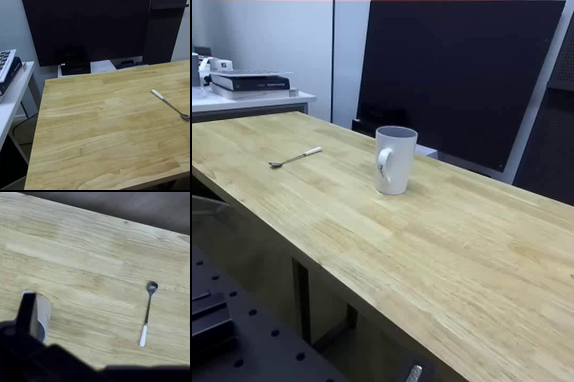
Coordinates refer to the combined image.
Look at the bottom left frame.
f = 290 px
[request] Is pixel <53, 371> further back in the scene than pixel <49, 227>? Return a boolean.
[reply] False
[request] Which is nearer to the camera, would you say: the mug seen at <44, 310> or pixel <133, 354>?
[reply] mug seen at <44, 310>
[request] Compute the depth of pixel <52, 227> in camera coordinates. Use mm.
[reply] 654
[request] What's the camera's distance to pixel <37, 361>? Use mm.
[reply] 91
[request] I want to know how far pixel <90, 314> is from the camera. Use mm.
[reply] 733
